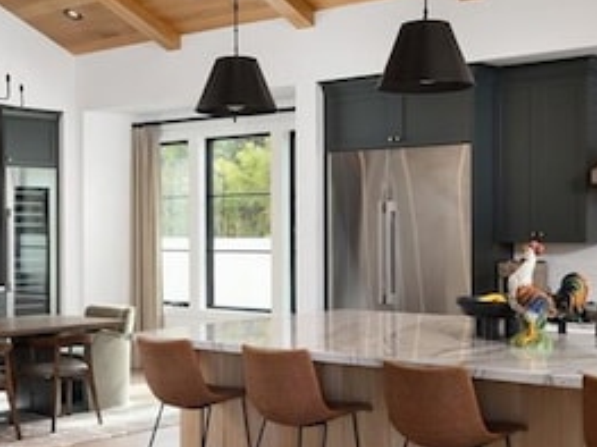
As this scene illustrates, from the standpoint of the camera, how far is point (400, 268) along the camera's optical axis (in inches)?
310

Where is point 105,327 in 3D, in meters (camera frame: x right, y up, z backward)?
(-1.47, -0.79, -8.06)

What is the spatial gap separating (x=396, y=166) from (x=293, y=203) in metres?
1.95

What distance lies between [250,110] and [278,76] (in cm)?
343

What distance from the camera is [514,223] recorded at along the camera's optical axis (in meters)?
7.65

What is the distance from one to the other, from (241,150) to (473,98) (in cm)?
344

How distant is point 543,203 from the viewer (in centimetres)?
751

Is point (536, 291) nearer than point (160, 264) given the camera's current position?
Yes

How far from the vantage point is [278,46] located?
28.6 feet

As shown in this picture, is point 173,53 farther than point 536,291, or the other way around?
point 173,53

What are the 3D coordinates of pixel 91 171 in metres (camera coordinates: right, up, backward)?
(-2.06, 0.52, -10.54)

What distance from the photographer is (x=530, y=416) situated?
4368 millimetres

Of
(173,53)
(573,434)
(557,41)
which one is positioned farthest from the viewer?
(173,53)

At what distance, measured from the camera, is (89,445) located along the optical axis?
7004 millimetres

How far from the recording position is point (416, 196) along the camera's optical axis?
25.6ft

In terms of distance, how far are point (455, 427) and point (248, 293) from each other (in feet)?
21.4

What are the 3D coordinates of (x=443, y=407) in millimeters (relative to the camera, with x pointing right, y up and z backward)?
(550, -697, -4061)

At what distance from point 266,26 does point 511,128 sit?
91.2 inches

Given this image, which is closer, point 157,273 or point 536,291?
point 536,291

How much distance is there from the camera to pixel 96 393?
8085 mm

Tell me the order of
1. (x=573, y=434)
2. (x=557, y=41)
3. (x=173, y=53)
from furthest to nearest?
(x=173, y=53) > (x=557, y=41) > (x=573, y=434)

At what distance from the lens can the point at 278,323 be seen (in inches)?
231

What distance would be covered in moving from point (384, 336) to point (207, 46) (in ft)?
15.8
